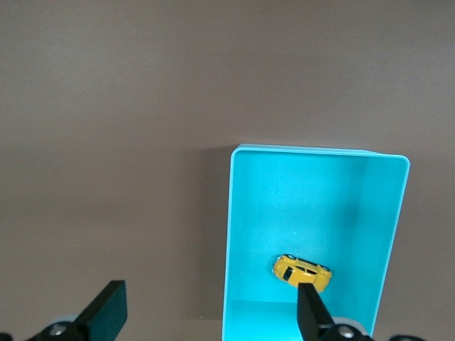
how far till the fingertips are even with the car
Use a full sentence.
Only counting the approach direction, the car is forward of the fingertip plane by 12.8 in.
Determine the left-right offset of the car from the fingertips. Use a full sentence.
Lining my fingers up with the car takes a sideways move of 5.2 in to the right.
